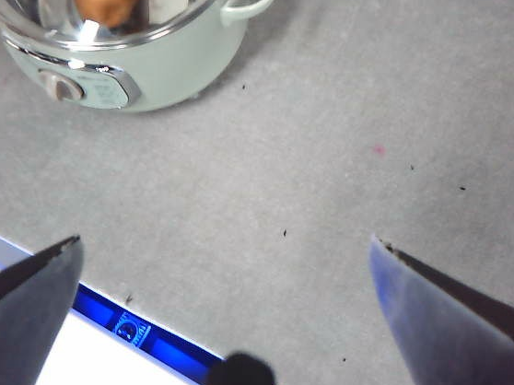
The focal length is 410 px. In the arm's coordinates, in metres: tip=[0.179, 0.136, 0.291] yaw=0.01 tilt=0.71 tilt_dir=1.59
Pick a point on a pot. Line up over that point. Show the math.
Pot: at (152, 63)
Spot straight below the gripper: (233, 290)
Error right in the image ≈ -0.071 m
Error up in the image ≈ 0.178 m
Image right, in the arm's axes = (cos(yaw), sin(yaw)) = (cos(0.01), sin(0.01)) = (1.000, 0.010)
Image up, in the arm's axes = (-sin(yaw), cos(yaw)) = (-0.010, 1.000)
Move = error right * image right + error up * image up = -0.071 * (1.000, 0.010) + 0.178 * (-0.010, 1.000) = (-0.073, 0.177) m
Goal = tip + move = (0.179, 0.136) + (-0.073, 0.177) = (0.106, 0.313) m
Distance to move = sqrt((-0.073)^2 + 0.177^2) = 0.191 m
Lined up before the move (within 0.02 m)? 0.191 >= 0.02, so no
